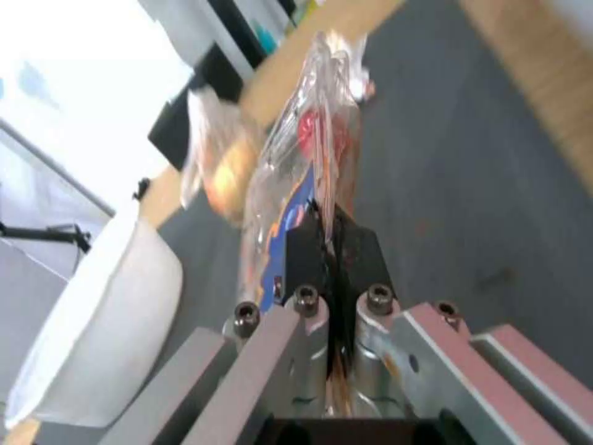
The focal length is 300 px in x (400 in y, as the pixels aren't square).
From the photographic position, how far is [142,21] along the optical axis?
0.685 m

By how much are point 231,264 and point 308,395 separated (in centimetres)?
28.5

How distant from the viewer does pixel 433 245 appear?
0.209m

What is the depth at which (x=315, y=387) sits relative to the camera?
9.4 cm

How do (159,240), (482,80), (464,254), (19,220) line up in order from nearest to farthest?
(464,254), (482,80), (159,240), (19,220)

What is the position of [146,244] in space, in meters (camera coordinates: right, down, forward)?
(-0.197, 0.022, 0.388)

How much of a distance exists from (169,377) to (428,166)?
230 millimetres

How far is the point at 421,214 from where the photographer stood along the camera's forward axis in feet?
0.747

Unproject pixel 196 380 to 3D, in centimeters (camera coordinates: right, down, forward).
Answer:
(-2.3, 2.7, 6.8)

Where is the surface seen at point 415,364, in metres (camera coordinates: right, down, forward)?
(0.030, 0.027, 0.077)

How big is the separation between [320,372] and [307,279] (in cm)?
2.3

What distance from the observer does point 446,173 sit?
0.751ft

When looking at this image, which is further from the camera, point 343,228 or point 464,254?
point 464,254

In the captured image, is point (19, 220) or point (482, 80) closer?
point (482, 80)

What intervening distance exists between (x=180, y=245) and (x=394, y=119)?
0.377 meters

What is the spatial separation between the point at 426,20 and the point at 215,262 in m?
0.337

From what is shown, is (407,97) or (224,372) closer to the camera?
(224,372)

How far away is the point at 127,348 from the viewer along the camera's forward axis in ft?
1.150

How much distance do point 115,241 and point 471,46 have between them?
1.731 feet

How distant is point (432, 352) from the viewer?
7.0cm

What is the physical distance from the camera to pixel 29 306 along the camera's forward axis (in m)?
1.067

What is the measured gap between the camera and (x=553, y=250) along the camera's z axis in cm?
16.1

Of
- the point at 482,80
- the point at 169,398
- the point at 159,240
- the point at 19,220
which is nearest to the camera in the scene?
the point at 169,398
